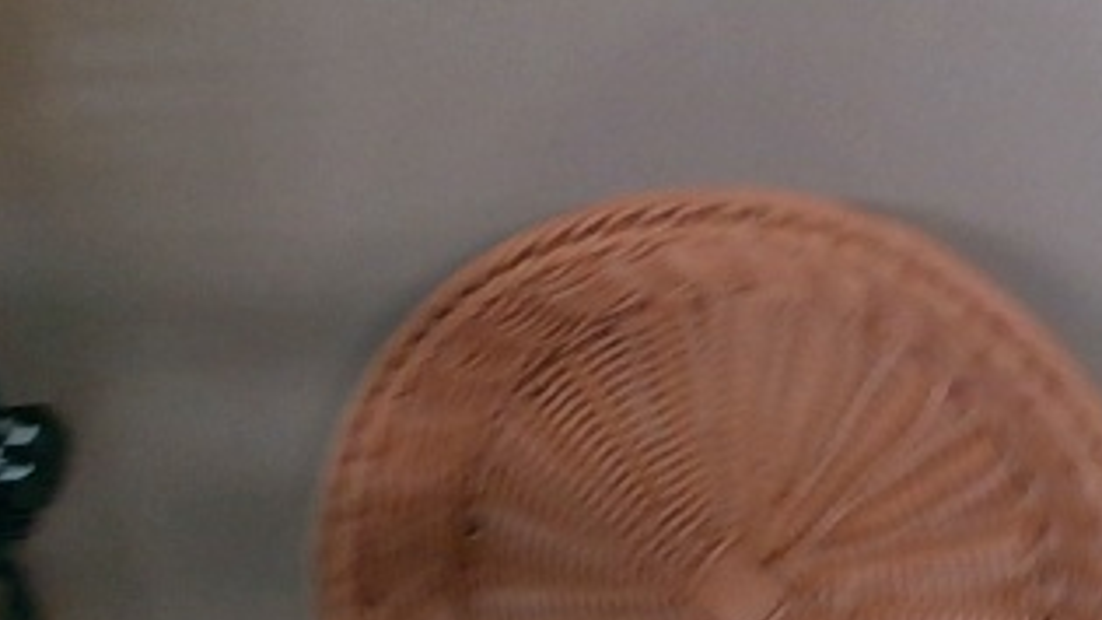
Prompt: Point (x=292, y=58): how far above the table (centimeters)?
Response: 0.0 cm.

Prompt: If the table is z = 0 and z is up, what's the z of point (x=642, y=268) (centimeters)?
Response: 3.5 cm.

